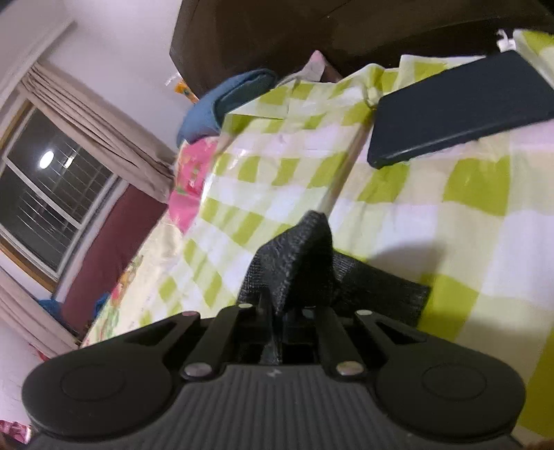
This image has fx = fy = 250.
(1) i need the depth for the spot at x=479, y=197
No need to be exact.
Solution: 14 cm
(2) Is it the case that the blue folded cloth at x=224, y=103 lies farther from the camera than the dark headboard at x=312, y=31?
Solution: Yes
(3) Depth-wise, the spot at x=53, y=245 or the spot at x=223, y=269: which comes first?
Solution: The spot at x=223, y=269
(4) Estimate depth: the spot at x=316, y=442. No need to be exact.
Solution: 3 cm
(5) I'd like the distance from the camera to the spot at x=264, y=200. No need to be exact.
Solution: 41 cm
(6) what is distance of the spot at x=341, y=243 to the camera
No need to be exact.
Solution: 24 cm
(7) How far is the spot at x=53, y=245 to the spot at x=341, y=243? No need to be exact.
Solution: 280 cm
